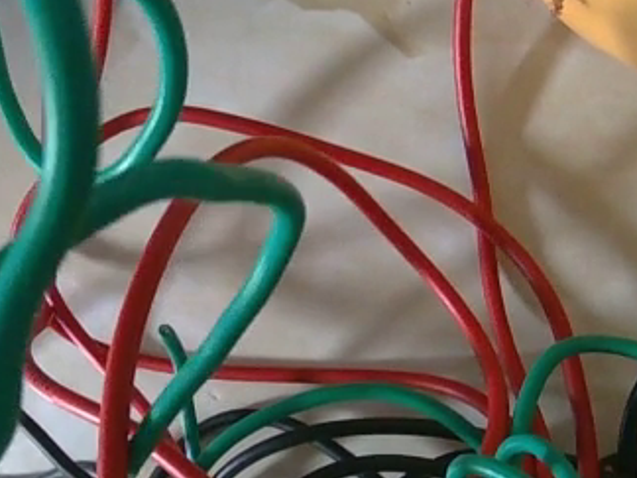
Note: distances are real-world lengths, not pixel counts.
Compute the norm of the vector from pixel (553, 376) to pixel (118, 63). About 11.9 cm.
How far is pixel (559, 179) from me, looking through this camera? Estimated at 15.6 cm.
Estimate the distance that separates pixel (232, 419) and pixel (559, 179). Close to 8.1 cm.
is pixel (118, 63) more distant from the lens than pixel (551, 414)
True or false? true
